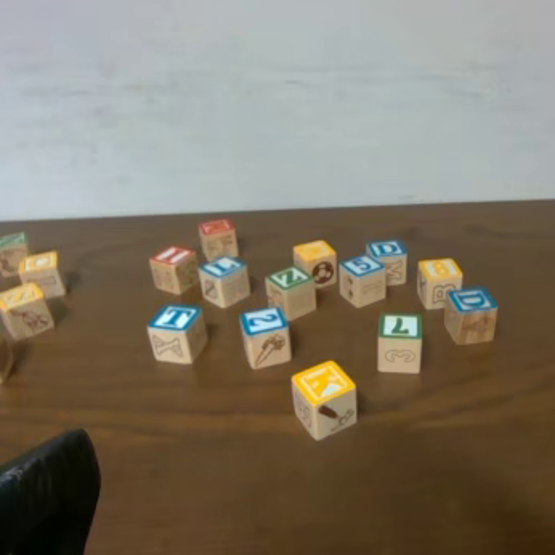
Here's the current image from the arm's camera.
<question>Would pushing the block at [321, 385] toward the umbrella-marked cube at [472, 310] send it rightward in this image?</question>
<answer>yes</answer>
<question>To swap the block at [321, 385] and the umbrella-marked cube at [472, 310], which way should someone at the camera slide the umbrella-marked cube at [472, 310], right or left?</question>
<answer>left</answer>
